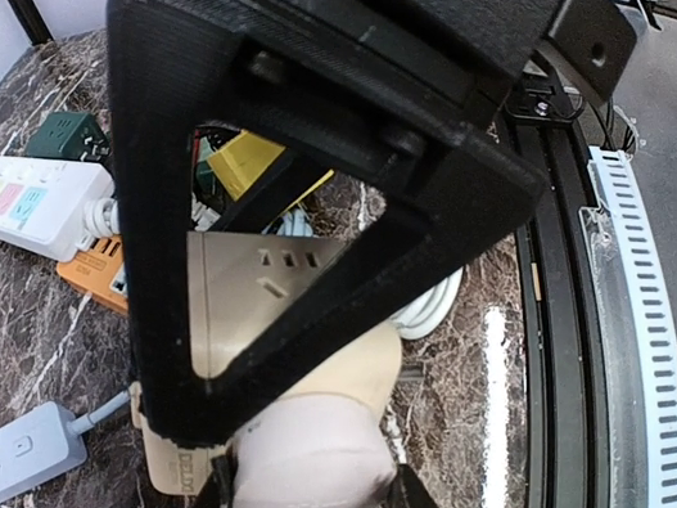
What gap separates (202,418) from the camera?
0.251 ft

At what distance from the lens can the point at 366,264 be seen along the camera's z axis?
0.230ft

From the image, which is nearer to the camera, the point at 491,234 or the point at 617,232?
the point at 491,234

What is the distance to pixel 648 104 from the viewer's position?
1.241 ft

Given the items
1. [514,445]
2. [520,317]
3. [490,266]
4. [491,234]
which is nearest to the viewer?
[491,234]

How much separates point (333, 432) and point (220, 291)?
0.04 meters

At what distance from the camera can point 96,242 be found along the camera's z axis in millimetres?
301

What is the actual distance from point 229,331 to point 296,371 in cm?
1.8

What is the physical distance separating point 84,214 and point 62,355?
111 mm

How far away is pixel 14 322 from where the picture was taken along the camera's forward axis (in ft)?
0.99

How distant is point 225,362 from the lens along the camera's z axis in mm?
81

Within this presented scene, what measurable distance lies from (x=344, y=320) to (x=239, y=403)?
0.03 metres

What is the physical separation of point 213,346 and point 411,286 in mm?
40

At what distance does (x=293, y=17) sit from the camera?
0.04m

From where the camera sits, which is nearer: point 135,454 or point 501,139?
point 135,454

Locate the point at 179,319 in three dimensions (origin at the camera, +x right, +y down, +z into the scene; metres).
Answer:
(-0.025, 0.010, 0.065)

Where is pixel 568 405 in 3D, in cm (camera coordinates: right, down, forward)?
(14.9, 9.6, 24.6)

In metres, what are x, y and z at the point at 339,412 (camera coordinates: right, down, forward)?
(0.001, 0.031, 0.083)

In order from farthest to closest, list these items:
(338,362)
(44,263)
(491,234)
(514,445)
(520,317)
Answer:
(44,263), (520,317), (514,445), (338,362), (491,234)

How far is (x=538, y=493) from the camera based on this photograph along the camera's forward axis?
0.22 m

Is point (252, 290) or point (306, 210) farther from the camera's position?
point (306, 210)

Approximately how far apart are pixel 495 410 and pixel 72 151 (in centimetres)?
39.6

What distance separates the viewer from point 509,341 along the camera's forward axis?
27.3cm
